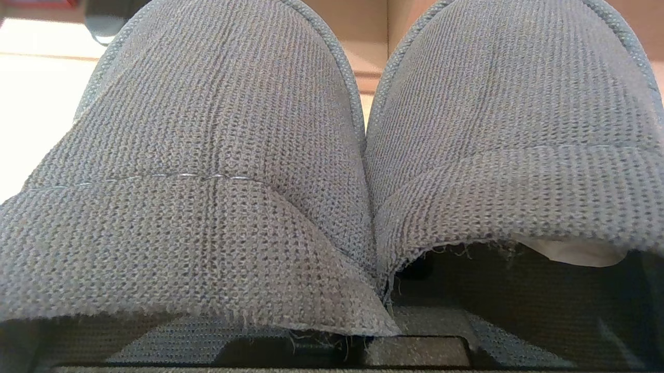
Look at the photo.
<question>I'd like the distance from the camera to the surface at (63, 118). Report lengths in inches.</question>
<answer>The camera sees the surface at (63, 118) at a depth of 27.2 inches.</answer>
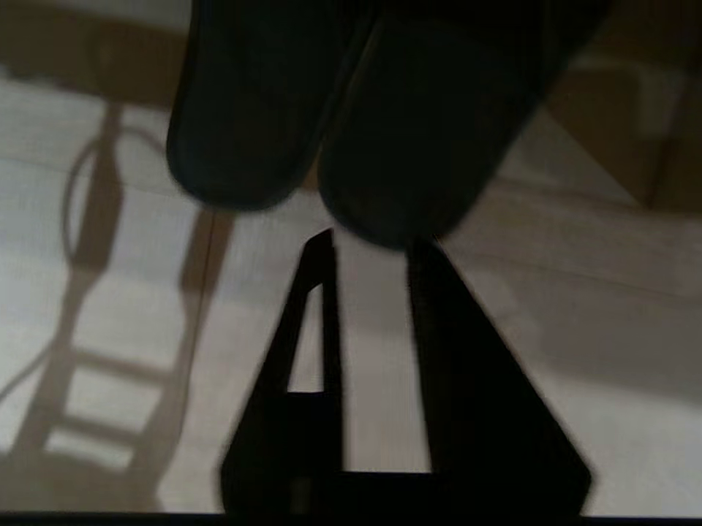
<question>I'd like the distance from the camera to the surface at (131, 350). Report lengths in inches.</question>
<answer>The camera sees the surface at (131, 350) at a depth of 14.1 inches.</answer>
